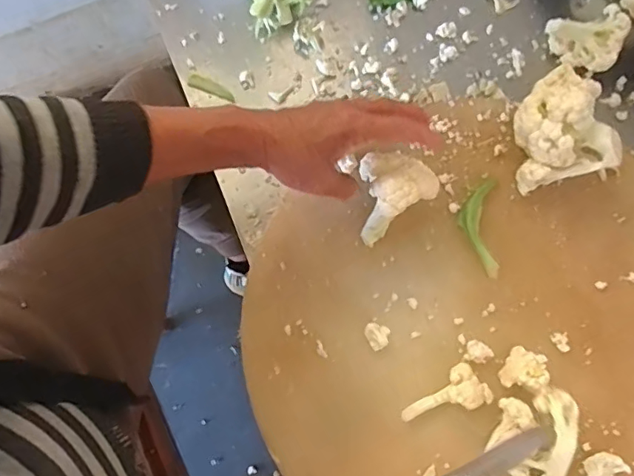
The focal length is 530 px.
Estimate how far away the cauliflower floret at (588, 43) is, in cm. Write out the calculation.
Edges: (549, 49), (632, 27)
Real size ≈ 8.2 cm
Size in pixels = sqrt((632 - 549)^2 + (49 - 27)^2) = 86 px
Depth = focal length * real size / size in pixels = 530 * 8.2 / 86 = 50.5 cm
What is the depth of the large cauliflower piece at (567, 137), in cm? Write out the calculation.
Edges: (562, 63), (562, 180)
Real size ≈ 9.9 cm
Size in pixels = 180 - 63 = 117 px
Depth = focal length * real size / size in pixels = 530 * 9.9 / 117 = 44.8 cm
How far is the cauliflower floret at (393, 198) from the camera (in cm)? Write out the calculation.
Edges: (371, 152), (371, 247)
Real size ≈ 8.0 cm
Size in pixels = 247 - 152 = 95 px
Depth = focal length * real size / size in pixels = 530 * 8.0 / 95 = 44.6 cm
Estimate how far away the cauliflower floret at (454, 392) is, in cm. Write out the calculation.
Edges: (405, 421), (470, 365)
Real size ≈ 7.2 cm
Size in pixels = sqrt((470 - 405)^2 + (421 - 365)^2) = 86 px
Depth = focal length * real size / size in pixels = 530 * 7.2 / 86 = 44.4 cm
